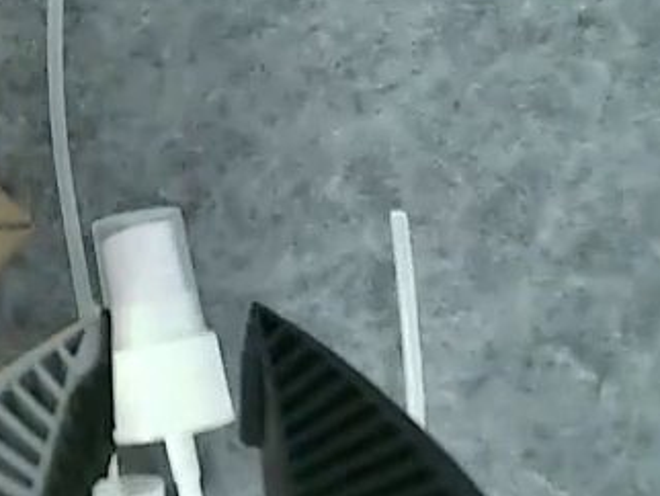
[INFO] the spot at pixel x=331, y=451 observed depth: 10.5 cm.
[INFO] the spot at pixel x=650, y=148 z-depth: 18.1 cm.
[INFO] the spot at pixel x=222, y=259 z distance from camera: 17.3 cm.
